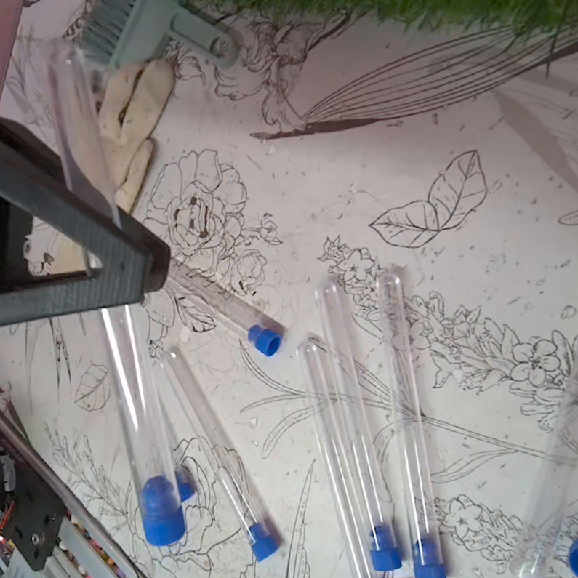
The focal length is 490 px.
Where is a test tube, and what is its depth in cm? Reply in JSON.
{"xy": [191, 400], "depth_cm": 37.4}
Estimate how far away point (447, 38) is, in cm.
28.1
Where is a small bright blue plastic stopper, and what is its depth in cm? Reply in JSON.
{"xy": [385, 555], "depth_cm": 27.0}
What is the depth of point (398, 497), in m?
0.28
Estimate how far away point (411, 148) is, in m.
0.29
